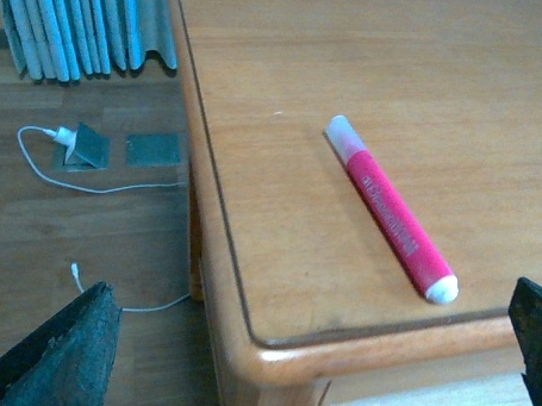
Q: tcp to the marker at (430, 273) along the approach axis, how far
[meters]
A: 0.097
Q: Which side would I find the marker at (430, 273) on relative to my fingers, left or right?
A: right
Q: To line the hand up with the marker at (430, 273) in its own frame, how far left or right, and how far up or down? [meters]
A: 0.068 right, 0.070 down
